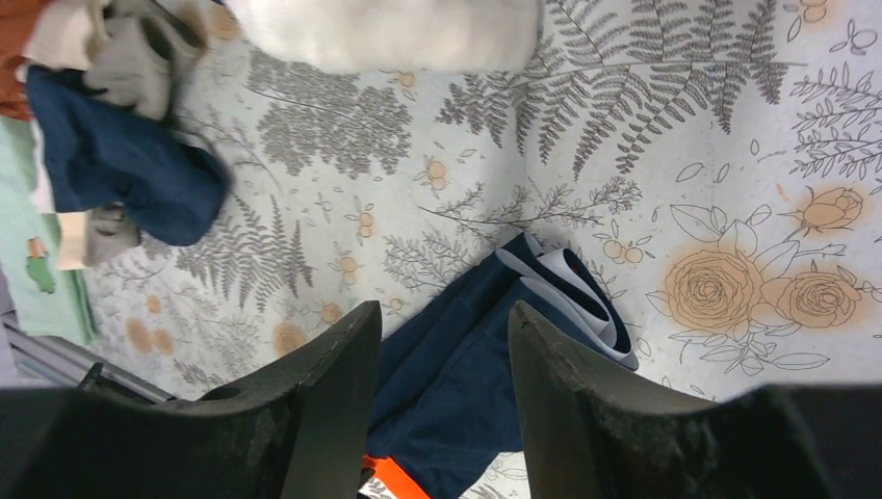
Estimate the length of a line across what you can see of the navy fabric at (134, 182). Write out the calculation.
Real size ≈ 15.4 cm
Endpoints: (38, 122), (208, 229)
Apparent size = √((208 − 38)² + (229 − 122)²) = 201 px
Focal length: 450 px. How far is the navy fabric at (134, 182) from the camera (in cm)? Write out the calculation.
Distance = focal length × real size / apparent size = 450 × 15.4 / 201 = 34.5 cm
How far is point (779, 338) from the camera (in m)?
0.205
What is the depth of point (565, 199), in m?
0.231
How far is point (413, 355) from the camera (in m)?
0.257
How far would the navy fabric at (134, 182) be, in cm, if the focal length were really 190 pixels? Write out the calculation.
Distance = focal length × real size / apparent size = 190 × 15.4 / 201 = 14.6 cm
